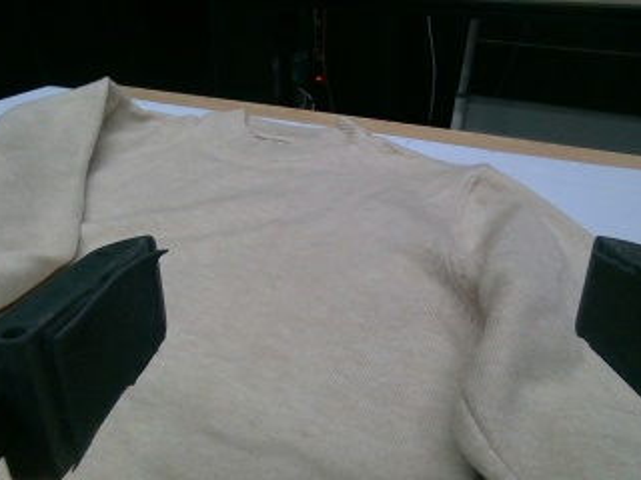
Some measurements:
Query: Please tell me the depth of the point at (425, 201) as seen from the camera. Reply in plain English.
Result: Its depth is about 31.0 centimetres.
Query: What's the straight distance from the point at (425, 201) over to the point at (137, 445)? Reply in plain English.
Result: That's roughly 23.0 centimetres.
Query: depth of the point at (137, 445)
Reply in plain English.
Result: Roughly 16.6 centimetres from the viewpoint.
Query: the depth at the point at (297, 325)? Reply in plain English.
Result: Maybe 21.7 centimetres.
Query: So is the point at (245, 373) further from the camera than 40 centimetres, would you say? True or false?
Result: false
